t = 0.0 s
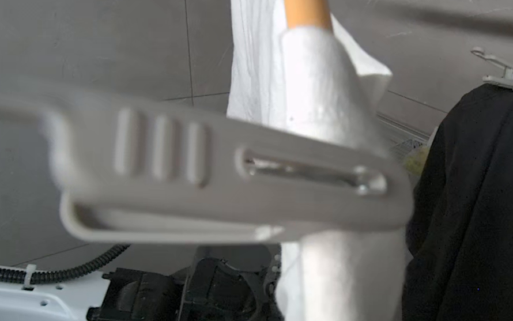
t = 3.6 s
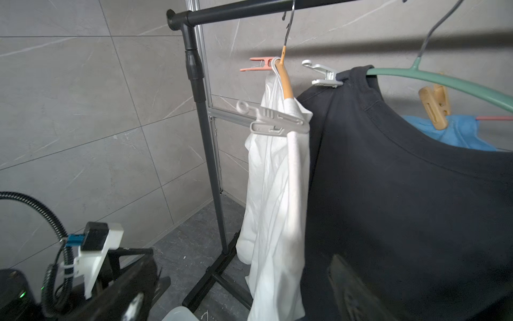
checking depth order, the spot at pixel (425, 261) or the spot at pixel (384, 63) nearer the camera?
The spot at pixel (425, 261), it seems.
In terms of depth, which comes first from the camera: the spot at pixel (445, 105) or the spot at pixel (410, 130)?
That would be the spot at pixel (410, 130).
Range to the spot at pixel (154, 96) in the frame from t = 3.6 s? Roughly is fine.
64cm, roughly.
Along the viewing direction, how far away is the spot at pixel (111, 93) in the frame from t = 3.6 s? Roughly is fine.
Around 54cm.
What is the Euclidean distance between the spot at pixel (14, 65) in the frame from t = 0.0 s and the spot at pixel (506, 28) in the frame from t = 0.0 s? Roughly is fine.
About 74cm.
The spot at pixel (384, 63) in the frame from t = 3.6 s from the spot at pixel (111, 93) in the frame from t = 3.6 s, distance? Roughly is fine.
It comes to 71cm.
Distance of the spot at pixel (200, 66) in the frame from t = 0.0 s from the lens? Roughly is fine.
Around 83cm.
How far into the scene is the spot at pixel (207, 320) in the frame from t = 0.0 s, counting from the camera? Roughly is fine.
Maybe 37cm.
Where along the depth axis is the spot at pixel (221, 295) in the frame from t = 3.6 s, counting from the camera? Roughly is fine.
It's 57cm away.
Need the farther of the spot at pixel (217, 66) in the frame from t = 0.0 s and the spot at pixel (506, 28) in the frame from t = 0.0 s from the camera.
The spot at pixel (217, 66) in the frame from t = 0.0 s lies farther out.
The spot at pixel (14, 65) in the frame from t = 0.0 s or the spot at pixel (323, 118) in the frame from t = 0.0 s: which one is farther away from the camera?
That would be the spot at pixel (14, 65) in the frame from t = 0.0 s.
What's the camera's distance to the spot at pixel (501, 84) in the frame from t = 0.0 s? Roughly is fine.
35cm, roughly.
